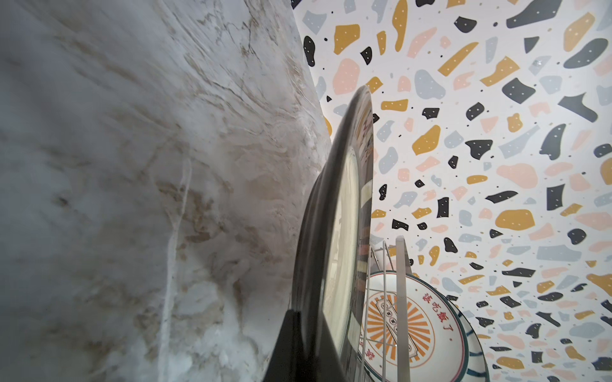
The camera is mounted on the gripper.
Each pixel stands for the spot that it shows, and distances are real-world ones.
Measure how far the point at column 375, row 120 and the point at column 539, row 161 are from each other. about 12.1 inches
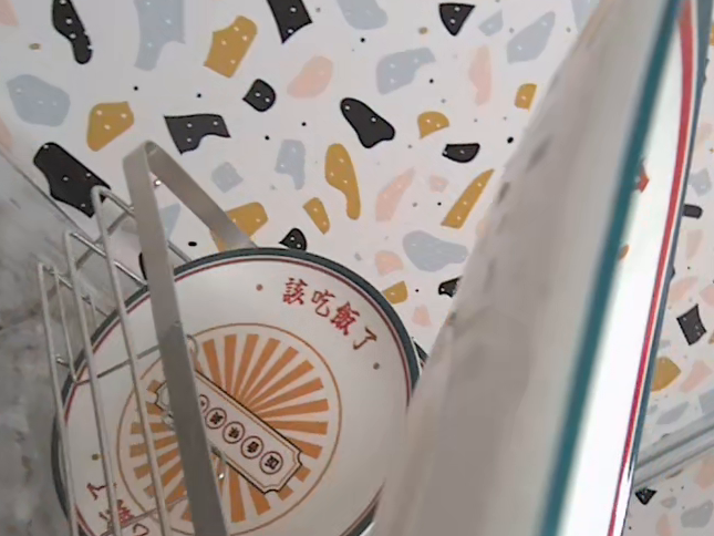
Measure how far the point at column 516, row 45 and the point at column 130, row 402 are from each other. about 15.2 inches
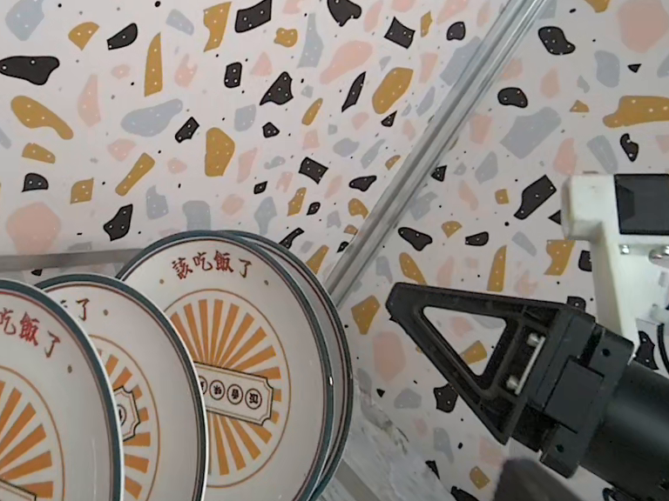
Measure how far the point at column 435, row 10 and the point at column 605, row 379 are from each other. about 21.0 inches
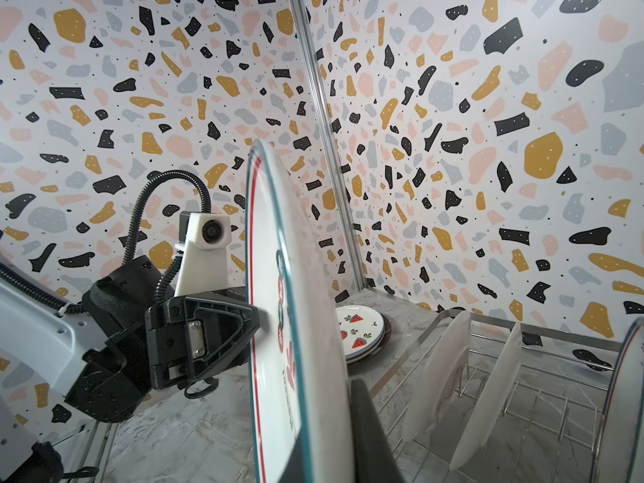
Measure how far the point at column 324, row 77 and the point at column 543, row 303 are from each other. about 30.9 inches
